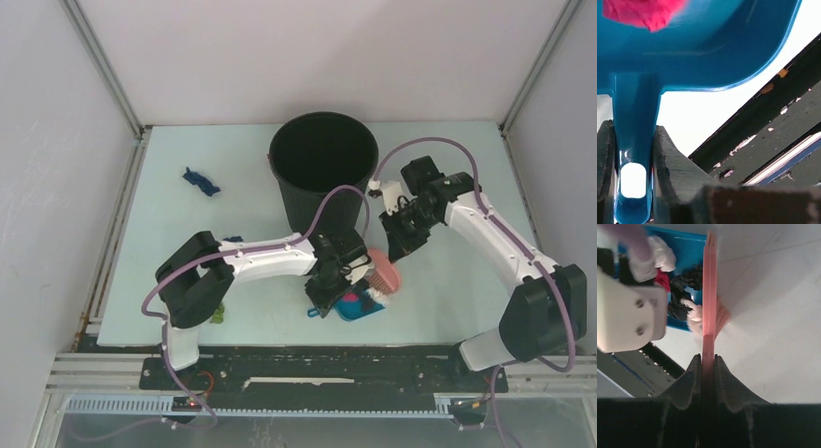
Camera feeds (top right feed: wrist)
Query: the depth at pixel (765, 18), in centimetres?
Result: Approximately 13.1 cm.
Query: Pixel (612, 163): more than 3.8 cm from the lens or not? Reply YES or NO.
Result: YES.
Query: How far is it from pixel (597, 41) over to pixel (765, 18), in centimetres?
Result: Approximately 7.3 cm.
